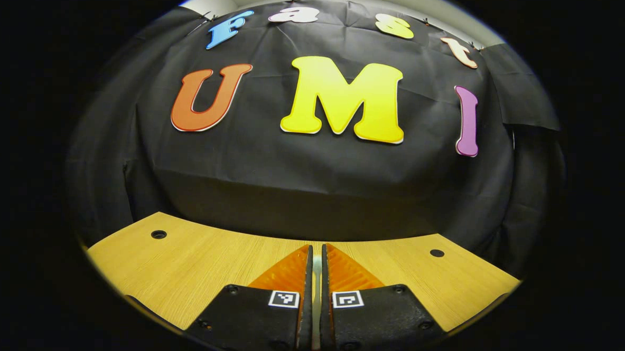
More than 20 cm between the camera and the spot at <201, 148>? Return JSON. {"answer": true}
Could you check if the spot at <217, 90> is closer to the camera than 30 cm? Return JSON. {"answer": false}
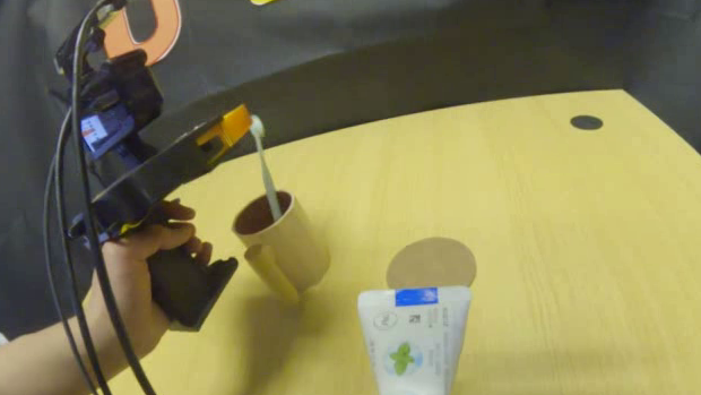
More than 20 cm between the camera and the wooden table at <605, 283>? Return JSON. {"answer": true}
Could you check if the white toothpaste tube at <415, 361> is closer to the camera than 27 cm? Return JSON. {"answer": true}
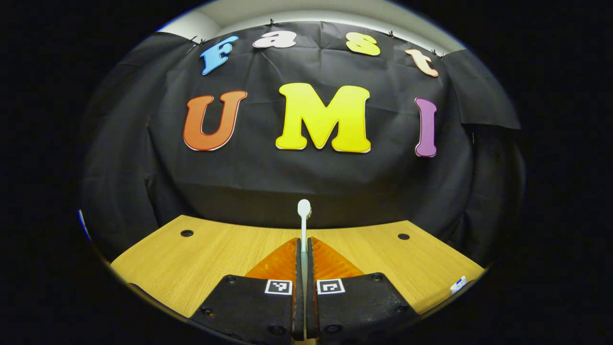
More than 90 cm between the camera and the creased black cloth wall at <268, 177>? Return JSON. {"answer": false}
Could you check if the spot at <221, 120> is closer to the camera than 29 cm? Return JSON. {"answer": false}
